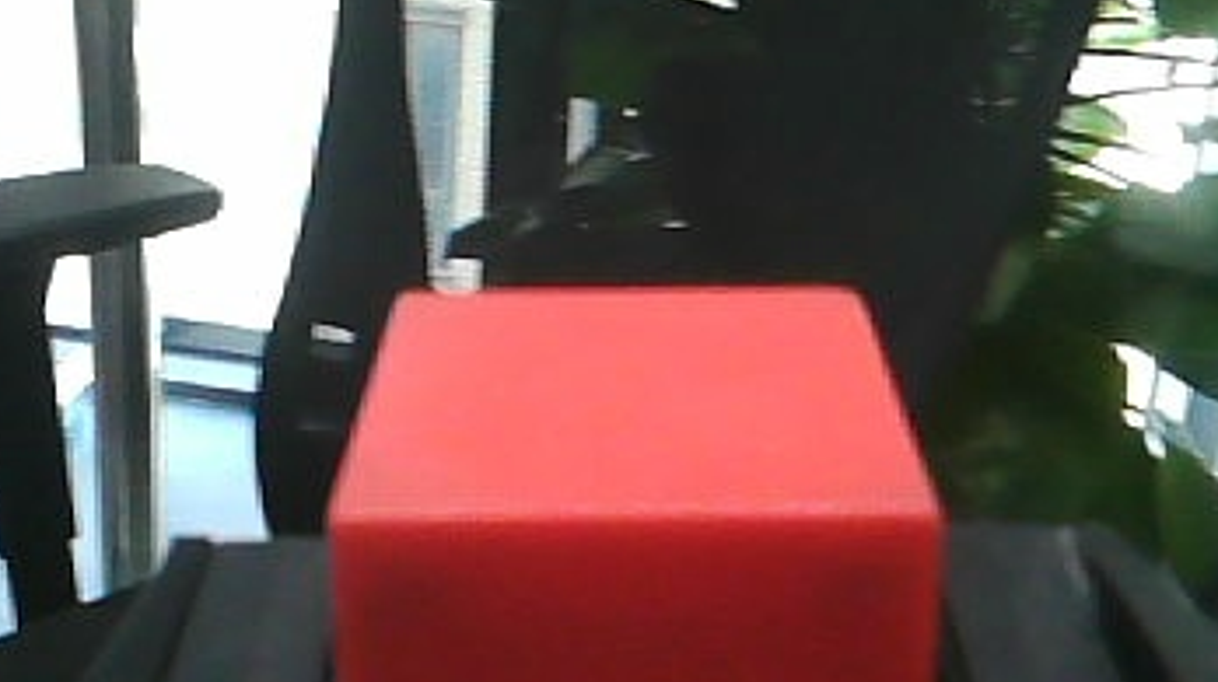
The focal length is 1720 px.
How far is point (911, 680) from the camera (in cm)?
9.2
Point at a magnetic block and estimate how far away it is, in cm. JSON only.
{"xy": [638, 617], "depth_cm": 8.8}
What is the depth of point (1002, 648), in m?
0.107
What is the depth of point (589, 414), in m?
0.096
